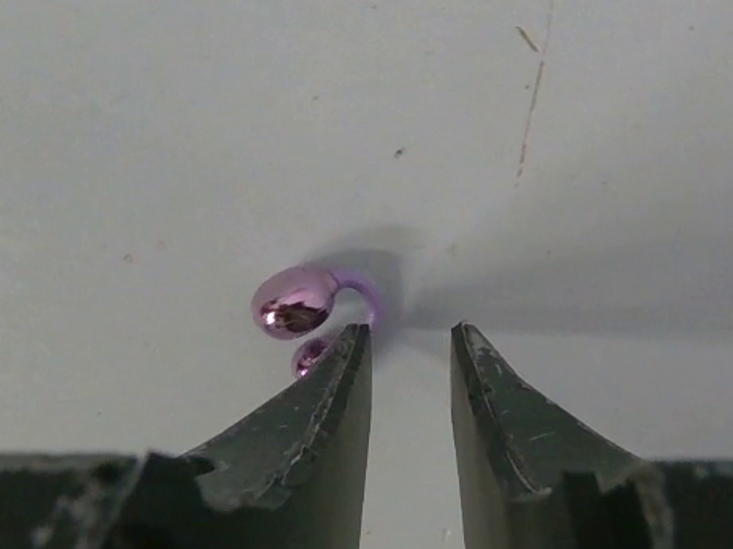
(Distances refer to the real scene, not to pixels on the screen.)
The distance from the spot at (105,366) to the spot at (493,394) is 0.10 m.
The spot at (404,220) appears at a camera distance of 0.15 m.
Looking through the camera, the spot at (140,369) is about 0.17 m away.
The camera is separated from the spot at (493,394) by 0.10 m.
